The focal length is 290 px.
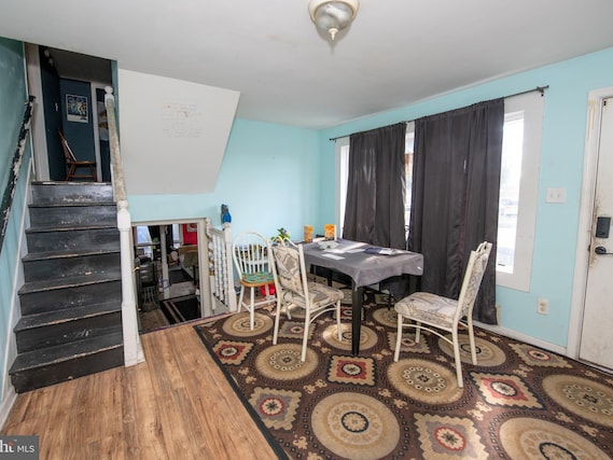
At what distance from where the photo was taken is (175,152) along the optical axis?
3.25 m

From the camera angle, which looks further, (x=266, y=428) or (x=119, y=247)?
(x=119, y=247)

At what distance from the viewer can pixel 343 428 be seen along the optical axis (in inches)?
67.1

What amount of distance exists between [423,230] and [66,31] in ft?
11.3

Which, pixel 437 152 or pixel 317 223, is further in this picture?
pixel 317 223

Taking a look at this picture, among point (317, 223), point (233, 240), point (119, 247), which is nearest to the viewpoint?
point (119, 247)

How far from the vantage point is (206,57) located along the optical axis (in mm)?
2251

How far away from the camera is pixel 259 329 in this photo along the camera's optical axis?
2951 millimetres

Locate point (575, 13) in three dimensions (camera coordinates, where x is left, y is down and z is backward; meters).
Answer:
(-1.59, -1.28, -1.67)

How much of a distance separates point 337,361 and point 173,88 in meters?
2.90

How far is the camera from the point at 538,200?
8.12 ft

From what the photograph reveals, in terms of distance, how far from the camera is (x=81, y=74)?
4188 mm

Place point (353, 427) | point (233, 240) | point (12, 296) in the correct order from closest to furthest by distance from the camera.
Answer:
1. point (353, 427)
2. point (12, 296)
3. point (233, 240)

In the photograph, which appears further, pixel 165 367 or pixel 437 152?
pixel 437 152

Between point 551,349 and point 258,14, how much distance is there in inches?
135

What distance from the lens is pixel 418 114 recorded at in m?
3.33

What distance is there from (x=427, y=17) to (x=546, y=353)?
2775 mm

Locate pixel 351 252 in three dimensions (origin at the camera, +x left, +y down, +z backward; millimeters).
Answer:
(-465, 230, -2929)

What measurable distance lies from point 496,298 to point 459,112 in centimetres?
188

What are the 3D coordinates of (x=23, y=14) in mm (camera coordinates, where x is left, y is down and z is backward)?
(1684, -1283, -1723)

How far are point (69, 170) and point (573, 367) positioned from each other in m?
5.89

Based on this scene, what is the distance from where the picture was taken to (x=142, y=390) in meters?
2.07

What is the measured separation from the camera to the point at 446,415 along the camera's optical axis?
5.86 feet
